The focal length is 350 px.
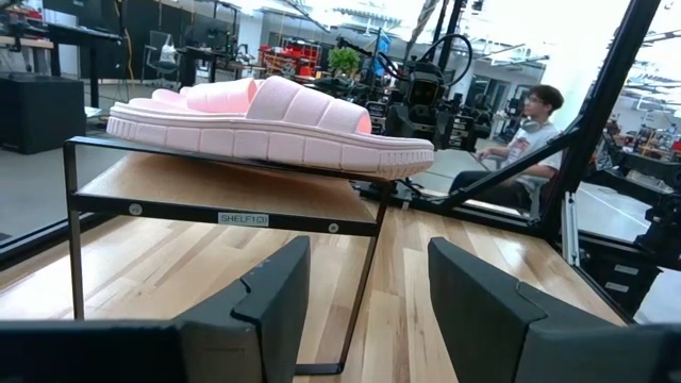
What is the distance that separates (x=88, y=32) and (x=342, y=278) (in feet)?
14.521

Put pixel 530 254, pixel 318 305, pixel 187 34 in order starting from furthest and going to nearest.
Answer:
pixel 187 34, pixel 530 254, pixel 318 305

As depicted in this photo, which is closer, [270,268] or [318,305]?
[270,268]

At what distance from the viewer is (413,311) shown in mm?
416

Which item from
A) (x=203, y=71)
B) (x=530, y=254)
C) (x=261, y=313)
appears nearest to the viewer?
(x=261, y=313)

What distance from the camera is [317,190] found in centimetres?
28.9

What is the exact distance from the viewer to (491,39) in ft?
13.746

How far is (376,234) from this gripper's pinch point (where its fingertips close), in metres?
0.153

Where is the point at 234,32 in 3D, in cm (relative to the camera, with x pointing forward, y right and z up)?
(471.7, -148.9, 222.6)

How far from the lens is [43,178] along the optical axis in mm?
2497

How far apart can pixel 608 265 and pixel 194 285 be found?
2.702 ft

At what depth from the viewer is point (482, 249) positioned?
63.6cm

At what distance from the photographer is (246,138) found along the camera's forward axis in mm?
225

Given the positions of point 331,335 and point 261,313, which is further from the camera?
point 331,335

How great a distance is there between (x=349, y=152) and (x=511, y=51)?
4.741m

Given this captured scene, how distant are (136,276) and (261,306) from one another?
382 mm

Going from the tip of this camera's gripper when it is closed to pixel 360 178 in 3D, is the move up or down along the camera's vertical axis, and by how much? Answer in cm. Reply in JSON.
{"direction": "up", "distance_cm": 3.0}

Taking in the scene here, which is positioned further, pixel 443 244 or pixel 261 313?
pixel 443 244

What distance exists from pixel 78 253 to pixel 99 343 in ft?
0.787

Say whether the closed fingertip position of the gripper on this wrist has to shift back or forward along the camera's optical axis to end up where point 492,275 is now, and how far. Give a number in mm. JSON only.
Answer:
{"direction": "back", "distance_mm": 33}

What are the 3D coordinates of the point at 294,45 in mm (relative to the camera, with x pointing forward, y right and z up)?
(4769, -674, 2067)

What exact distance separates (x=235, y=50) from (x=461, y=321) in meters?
5.351

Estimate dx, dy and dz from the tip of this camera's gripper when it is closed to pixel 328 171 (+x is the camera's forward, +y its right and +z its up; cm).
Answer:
(12.2, -2.0, 3.4)

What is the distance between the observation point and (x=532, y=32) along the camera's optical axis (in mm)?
4011

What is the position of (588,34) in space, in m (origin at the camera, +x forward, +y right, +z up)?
(3.720, 2.689, 1.742)

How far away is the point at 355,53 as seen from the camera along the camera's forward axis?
105.17 inches

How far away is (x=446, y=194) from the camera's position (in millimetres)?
800
